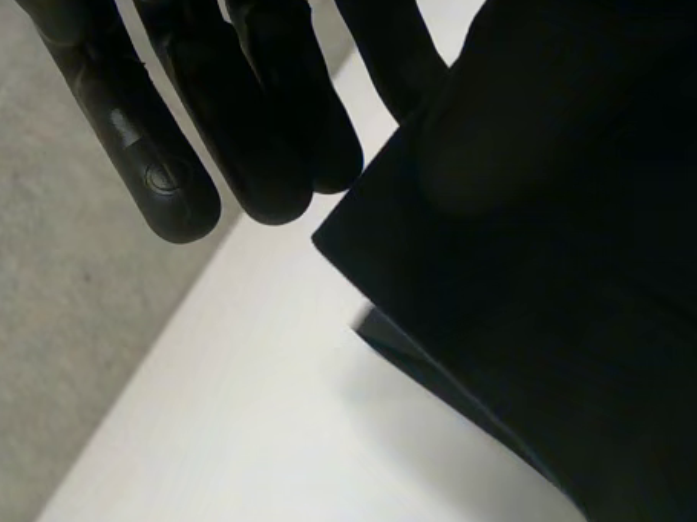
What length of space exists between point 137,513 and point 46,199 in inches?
12.33

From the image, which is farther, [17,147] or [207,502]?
[17,147]

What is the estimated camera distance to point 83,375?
63.0 centimetres

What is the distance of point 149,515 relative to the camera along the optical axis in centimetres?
45.4

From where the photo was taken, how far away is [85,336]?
62.5 centimetres

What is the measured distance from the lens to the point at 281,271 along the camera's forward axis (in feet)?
1.733

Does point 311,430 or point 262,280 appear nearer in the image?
point 311,430

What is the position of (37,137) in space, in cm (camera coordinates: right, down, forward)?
(-30.4, -12.2, 57.6)

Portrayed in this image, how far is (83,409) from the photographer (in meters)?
0.635

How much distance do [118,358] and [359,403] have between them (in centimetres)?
37.2

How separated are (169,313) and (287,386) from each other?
11.25 inches

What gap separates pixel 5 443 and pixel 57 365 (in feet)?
0.294

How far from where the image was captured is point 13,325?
1.942 ft

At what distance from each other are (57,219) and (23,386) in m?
0.172

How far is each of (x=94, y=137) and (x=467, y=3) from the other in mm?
390

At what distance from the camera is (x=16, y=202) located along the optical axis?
0.576 meters

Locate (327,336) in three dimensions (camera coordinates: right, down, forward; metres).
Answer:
(-0.015, 0.053, 0.429)

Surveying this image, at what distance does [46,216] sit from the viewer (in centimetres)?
59.1

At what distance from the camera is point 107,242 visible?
62.2cm

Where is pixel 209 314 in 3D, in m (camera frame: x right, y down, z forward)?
(-0.135, 0.051, 0.585)

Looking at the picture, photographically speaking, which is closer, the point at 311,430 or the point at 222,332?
the point at 311,430
